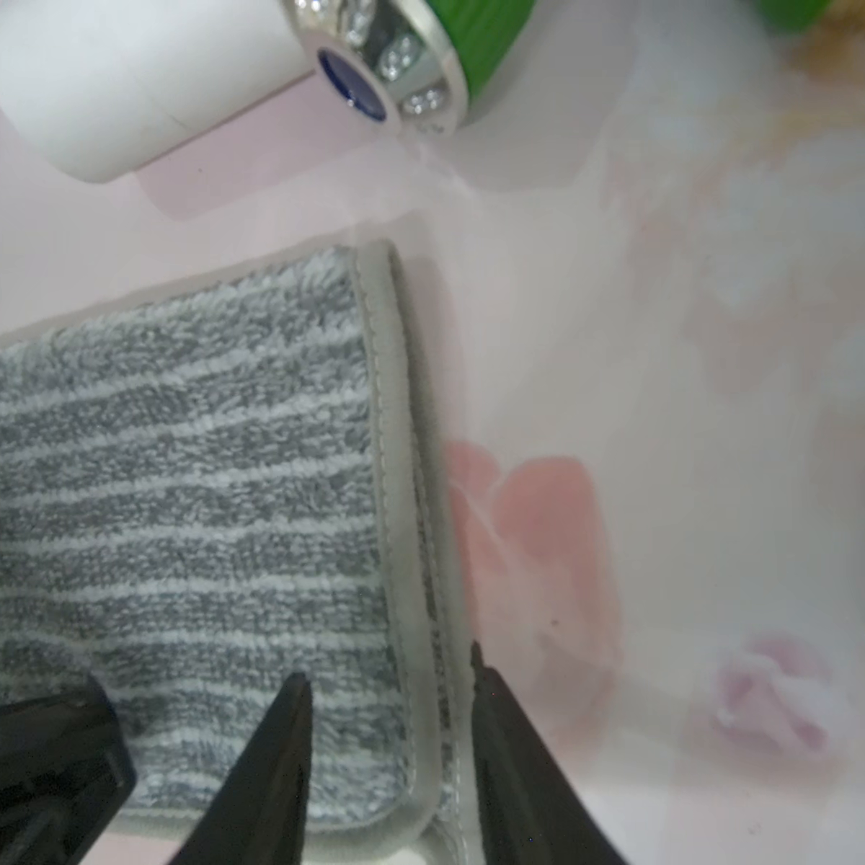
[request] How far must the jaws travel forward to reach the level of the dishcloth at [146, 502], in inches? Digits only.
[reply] 1.4
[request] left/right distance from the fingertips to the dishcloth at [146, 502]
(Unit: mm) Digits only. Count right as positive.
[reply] -61
